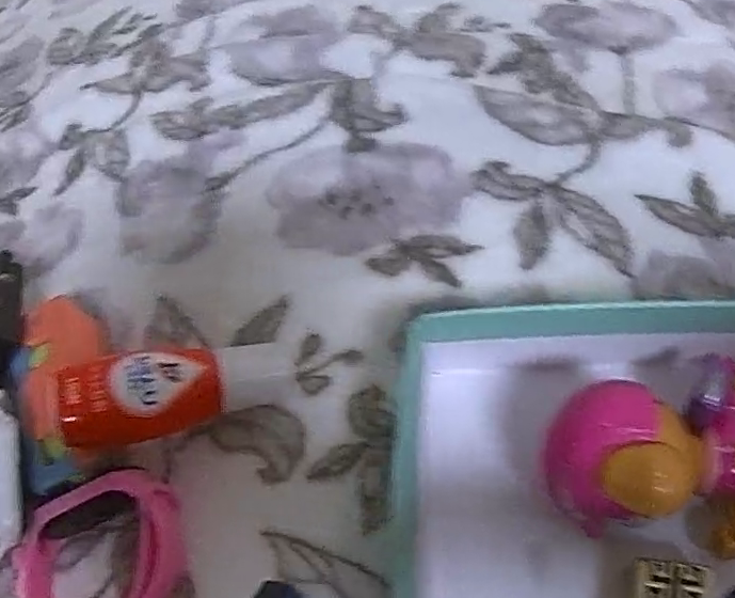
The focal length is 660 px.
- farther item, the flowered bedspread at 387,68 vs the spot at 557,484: The flowered bedspread at 387,68.
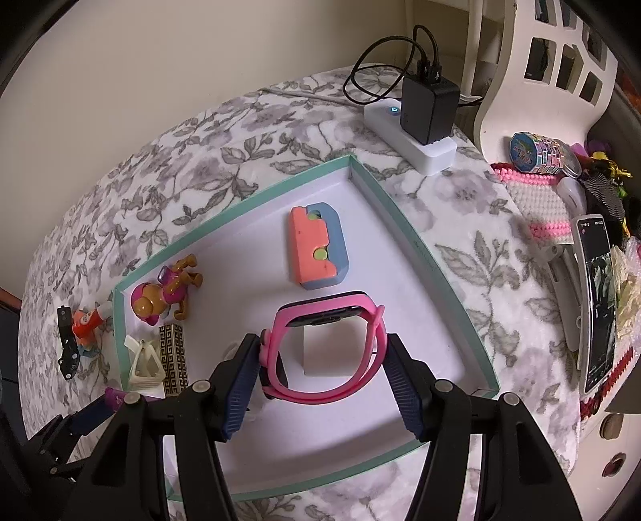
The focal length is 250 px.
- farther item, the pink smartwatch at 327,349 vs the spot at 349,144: The spot at 349,144.
